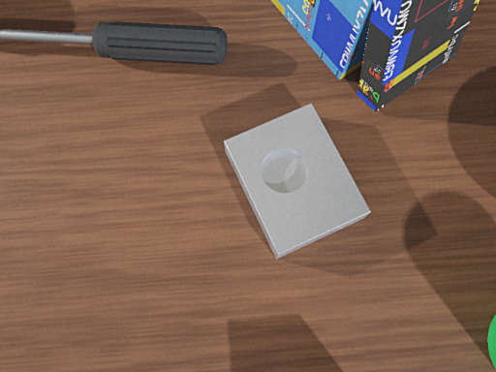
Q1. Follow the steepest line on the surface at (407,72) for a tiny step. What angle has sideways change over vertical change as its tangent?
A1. 10 degrees

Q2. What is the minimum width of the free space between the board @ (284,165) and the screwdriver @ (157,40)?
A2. 5 centimeters

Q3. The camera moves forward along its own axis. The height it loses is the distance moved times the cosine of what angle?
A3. 16 degrees

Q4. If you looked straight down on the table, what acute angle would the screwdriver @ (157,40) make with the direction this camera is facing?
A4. 85 degrees

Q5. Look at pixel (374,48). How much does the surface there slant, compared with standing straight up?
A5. 0 degrees

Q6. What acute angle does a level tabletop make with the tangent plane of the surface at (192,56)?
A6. 67 degrees

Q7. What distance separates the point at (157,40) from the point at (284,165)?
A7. 10 centimeters

